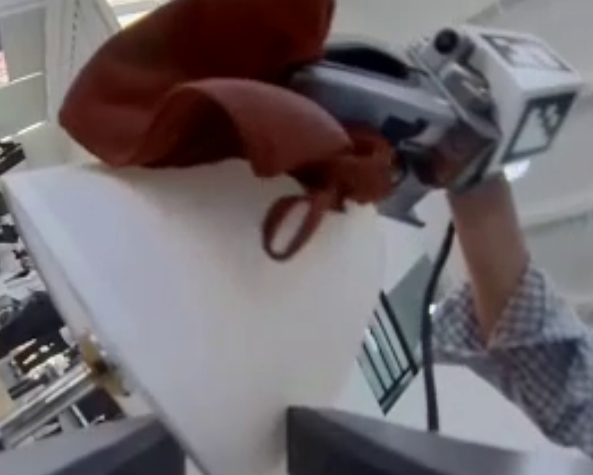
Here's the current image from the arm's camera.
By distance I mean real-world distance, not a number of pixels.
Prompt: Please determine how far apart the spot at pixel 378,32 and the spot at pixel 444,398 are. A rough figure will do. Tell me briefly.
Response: The distance is about 4.8 m.

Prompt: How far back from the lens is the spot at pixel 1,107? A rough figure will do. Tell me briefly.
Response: It's 3.9 m away.

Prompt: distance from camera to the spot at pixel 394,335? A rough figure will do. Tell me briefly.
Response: Close to 3.8 m.

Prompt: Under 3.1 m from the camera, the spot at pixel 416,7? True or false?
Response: false

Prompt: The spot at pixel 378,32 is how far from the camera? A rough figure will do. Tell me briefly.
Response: It's about 4.7 m away.

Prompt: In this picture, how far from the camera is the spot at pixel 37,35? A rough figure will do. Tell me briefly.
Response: 3.4 m.

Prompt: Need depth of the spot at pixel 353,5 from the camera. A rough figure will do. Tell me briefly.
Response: Looks like 4.5 m.

